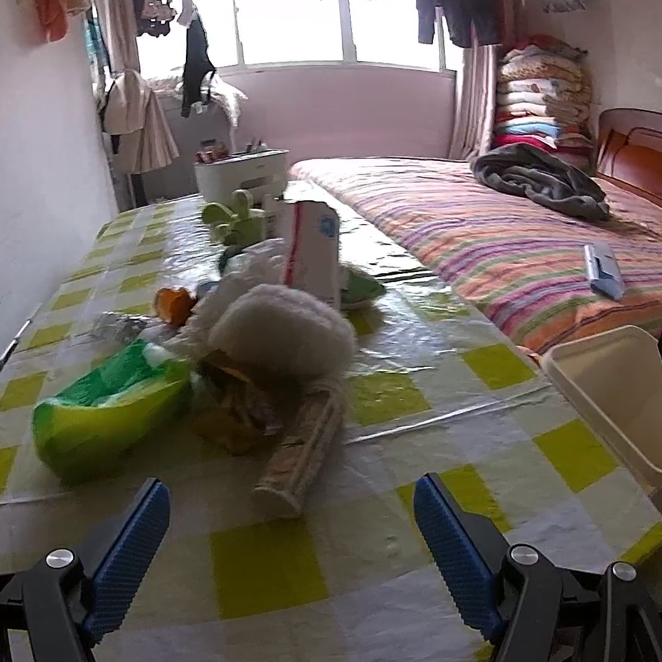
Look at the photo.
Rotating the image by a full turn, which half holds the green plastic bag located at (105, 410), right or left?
left
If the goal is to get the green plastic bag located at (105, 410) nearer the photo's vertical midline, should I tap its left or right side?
left
